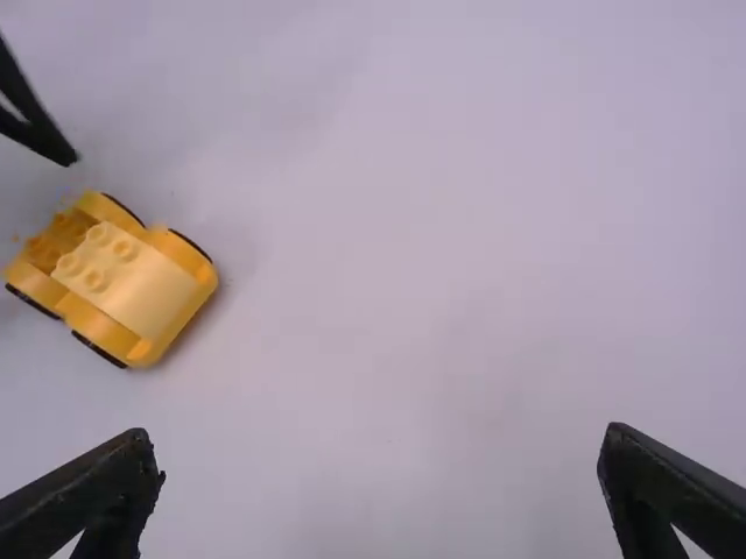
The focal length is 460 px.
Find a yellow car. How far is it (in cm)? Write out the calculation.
Pixel: (122, 282)
Edges: (72, 332), (146, 229)
Apparent size = √((146 - 72)² + (332 - 229)²) = 127 px
Real size ≈ 5.3 cm
Depth = focal length × real size / apparent size = 460 × 5.3 / 127 = 19.2 cm
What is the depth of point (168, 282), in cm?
18.6
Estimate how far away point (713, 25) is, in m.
0.270
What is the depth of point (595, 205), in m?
0.217
